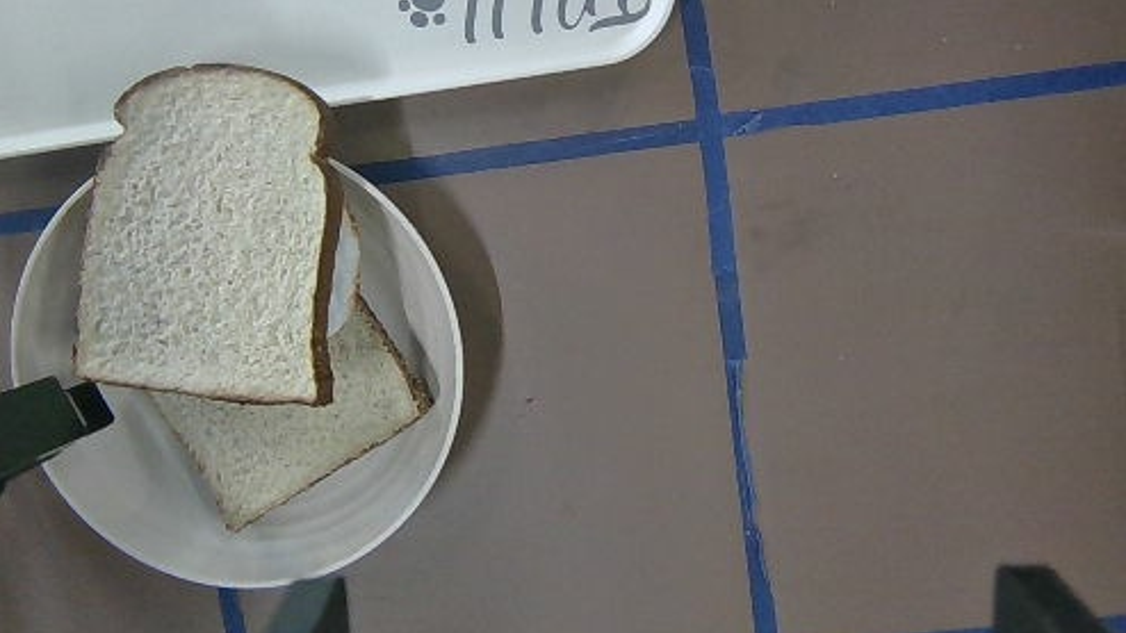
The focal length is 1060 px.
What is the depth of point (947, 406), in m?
0.458
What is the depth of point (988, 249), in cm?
45.0
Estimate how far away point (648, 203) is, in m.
0.460
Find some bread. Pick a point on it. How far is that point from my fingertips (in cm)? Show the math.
Where the fingertips would meet: at (663, 595), depth ≈ 16.0 cm
Bread: at (219, 190), depth ≈ 42.8 cm
Ahead = object depth - fingertip depth = 42.8 - 16.0 = 26.8 cm
Right of the fingertips ≈ -15.9 cm
Down from the fingertips ≈ -6.7 cm
Total distance = √(ahead² + right² + down²) = √(26.8² + (-15.9)² + (-6.7)²) = 31.9 cm
